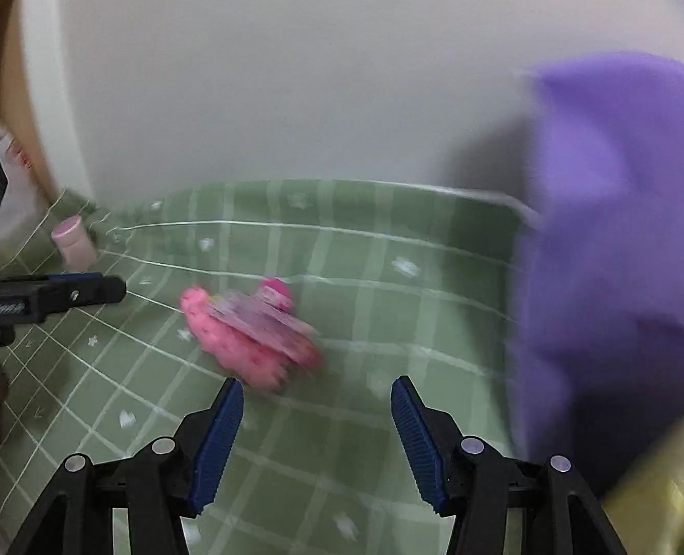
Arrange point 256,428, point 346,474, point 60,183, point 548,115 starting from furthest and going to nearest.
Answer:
1. point 60,183
2. point 256,428
3. point 346,474
4. point 548,115

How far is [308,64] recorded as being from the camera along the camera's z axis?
20.9cm

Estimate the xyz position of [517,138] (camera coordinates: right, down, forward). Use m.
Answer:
(0.132, -0.106, 0.195)

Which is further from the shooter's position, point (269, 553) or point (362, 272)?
point (362, 272)

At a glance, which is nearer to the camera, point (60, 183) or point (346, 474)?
point (346, 474)

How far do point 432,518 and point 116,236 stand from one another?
467 mm

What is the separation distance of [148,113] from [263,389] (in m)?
0.314

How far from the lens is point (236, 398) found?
9.7 cm

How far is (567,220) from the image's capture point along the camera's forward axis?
0.134m

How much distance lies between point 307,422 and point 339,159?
0.207m

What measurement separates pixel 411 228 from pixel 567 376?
0.534 ft

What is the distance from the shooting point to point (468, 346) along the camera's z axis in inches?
7.72

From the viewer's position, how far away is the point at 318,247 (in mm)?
261

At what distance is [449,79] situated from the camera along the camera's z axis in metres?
0.187

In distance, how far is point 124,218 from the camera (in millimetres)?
361

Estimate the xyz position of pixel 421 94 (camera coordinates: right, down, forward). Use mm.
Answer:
(60, -135, 202)

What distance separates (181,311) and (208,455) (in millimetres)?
241

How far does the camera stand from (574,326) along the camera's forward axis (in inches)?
6.15

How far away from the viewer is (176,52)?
21.9 cm

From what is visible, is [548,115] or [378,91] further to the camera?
[378,91]

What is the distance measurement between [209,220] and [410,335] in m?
0.210

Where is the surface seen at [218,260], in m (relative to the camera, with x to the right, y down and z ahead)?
(-0.113, -0.017, 0.279)

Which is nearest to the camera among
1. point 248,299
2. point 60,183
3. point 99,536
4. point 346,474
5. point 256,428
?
point 99,536
